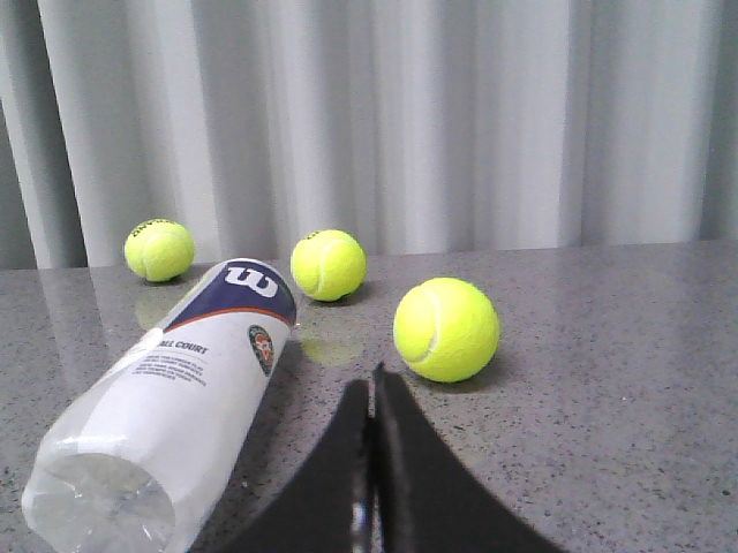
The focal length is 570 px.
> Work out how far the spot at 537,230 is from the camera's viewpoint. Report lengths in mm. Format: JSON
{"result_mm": 671}
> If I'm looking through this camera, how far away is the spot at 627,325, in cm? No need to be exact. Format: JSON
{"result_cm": 43}
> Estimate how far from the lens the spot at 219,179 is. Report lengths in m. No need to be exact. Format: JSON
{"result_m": 0.64}
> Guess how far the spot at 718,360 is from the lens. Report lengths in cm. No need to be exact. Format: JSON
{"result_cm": 38}
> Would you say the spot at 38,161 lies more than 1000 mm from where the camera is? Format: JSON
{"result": false}
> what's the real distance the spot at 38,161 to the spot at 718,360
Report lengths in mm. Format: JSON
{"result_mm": 693}
